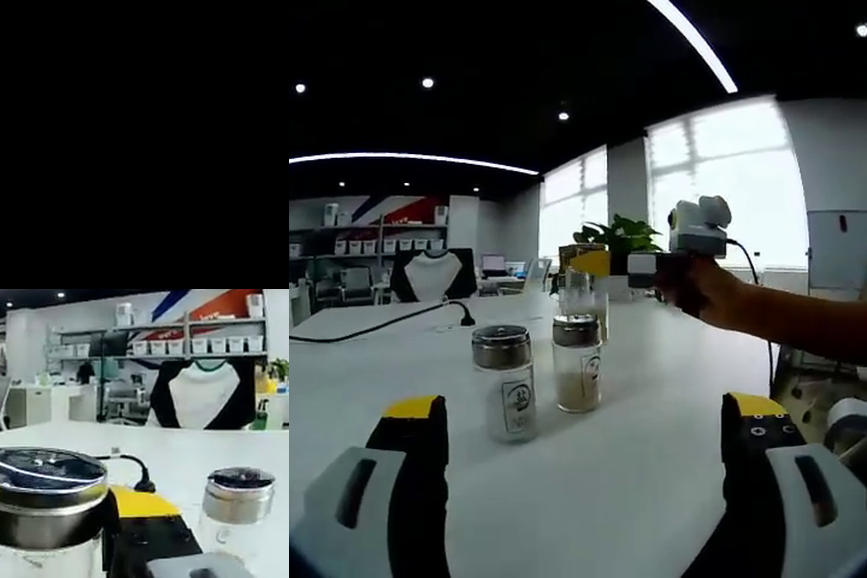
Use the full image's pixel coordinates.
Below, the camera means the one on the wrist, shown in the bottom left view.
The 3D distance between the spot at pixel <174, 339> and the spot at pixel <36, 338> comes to 270 cm.
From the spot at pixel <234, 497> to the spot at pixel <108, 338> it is 383 cm.
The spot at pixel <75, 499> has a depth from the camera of 9 cm.
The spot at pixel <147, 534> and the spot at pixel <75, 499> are 3 cm apart.
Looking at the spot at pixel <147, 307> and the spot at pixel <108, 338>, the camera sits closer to the spot at pixel <108, 338>.
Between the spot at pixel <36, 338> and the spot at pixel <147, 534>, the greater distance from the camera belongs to the spot at pixel <36, 338>.
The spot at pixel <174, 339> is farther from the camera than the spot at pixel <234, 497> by 474 cm.
